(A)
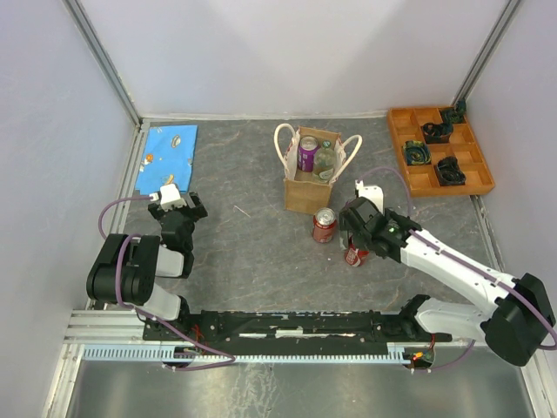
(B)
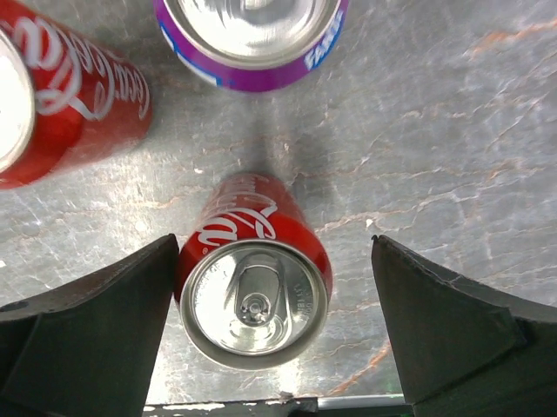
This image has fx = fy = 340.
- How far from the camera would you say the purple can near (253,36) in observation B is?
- The distance from the camera to the purple can near (253,36) in observation B is 101 millimeters.
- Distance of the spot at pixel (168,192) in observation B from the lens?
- The estimated depth of the spot at pixel (168,192) in observation B from the camera is 224 millimeters.
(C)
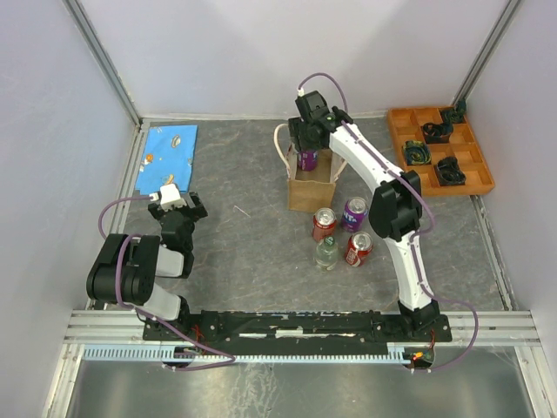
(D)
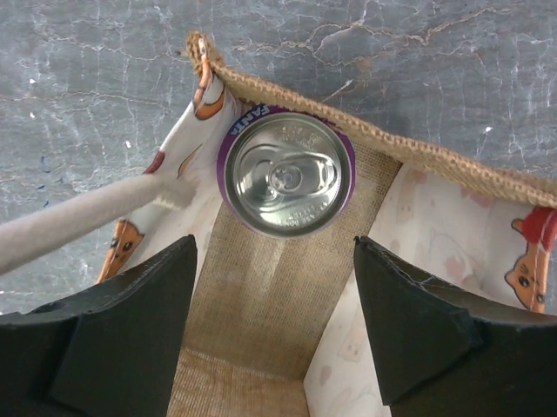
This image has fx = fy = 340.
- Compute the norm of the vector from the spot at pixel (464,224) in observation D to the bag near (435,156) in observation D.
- A string stretched from the spot at pixel (464,224) in observation D to the bag near (435,156) in observation D would measure 59 millimeters.
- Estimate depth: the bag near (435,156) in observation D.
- The image puts the bag near (435,156) in observation D at a depth of 110 millimeters.
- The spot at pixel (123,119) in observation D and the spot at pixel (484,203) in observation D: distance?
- The estimated distance from the spot at pixel (484,203) in observation D to the spot at pixel (123,119) in observation D is 236 millimeters.
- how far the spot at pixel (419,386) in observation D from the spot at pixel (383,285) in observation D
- In the real scene, the spot at pixel (419,386) in observation D and the spot at pixel (383,285) in observation D are separated by 34 millimeters, point to point.
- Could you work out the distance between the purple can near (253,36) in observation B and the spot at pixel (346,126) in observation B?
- The Euclidean distance from the purple can near (253,36) in observation B to the spot at pixel (346,126) in observation B measures 131 millimeters.
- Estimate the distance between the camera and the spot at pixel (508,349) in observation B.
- The depth of the spot at pixel (508,349) in observation B is 63 millimeters.
